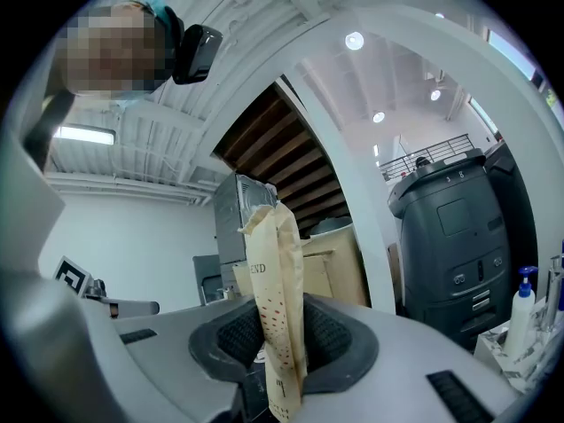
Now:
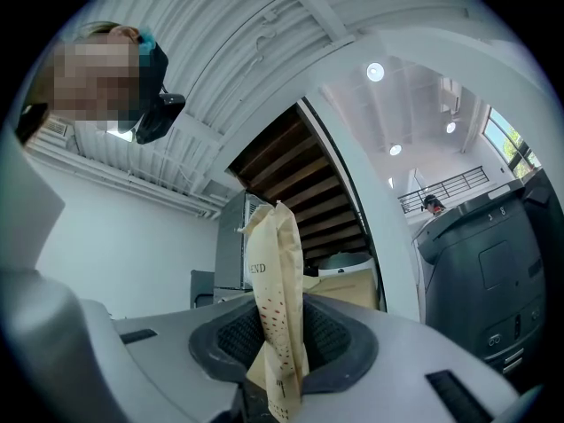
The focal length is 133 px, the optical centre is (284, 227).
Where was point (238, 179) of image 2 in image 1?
[224, 161]
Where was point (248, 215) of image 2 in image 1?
[242, 195]
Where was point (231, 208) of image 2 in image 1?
[222, 192]
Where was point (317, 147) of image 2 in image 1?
[298, 122]
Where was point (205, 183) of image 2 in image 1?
[191, 170]
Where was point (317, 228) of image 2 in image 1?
[306, 199]
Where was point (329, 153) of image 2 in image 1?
[310, 127]
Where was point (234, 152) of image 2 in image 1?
[217, 136]
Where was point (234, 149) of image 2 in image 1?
[217, 133]
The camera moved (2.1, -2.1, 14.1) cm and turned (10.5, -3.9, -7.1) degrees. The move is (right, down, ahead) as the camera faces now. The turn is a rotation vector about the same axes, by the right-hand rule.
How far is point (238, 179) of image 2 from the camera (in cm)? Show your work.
Same point in image 1: (224, 161)
Lens distortion: too large to triangulate
Depth ~ 190.5 cm
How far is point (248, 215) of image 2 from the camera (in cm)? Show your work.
Same point in image 1: (242, 195)
Lens distortion: small
Without the rotation = (242, 195) rotated by (-10.5, 3.9, 7.1) degrees = (255, 216)
Shift in x = 255 - 248 = 7 px, too small to triangulate
Depth ~ 109.2 cm
